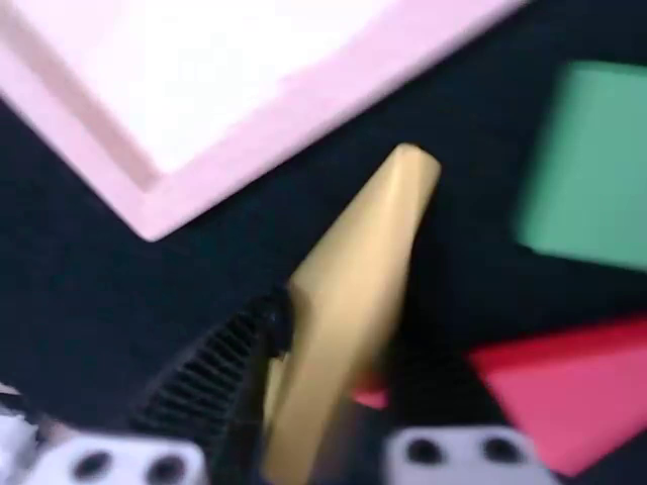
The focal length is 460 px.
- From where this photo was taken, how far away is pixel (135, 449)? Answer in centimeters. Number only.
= 7.4
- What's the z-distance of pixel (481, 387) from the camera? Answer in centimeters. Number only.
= 8.8
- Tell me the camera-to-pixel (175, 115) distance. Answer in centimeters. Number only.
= 9.9
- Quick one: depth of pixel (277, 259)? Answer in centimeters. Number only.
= 12.0
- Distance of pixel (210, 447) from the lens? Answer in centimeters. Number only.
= 7.8
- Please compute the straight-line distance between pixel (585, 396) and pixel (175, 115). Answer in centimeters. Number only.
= 11.2
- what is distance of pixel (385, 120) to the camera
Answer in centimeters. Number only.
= 9.3
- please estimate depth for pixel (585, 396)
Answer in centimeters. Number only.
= 10.7
